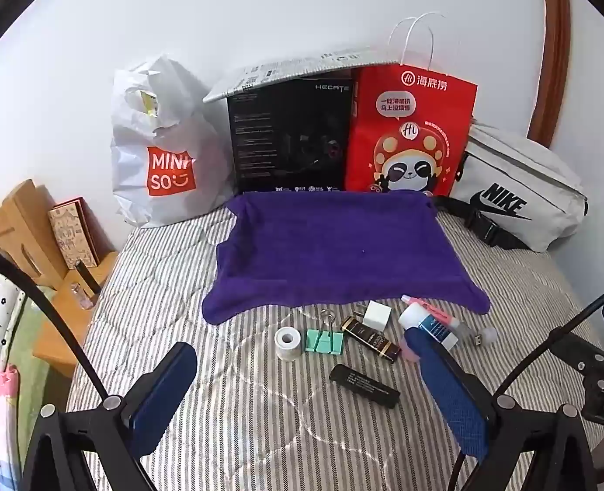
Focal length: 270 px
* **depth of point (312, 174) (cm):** 49.8
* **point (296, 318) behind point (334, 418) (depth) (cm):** 9.5
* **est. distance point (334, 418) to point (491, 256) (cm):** 40.1
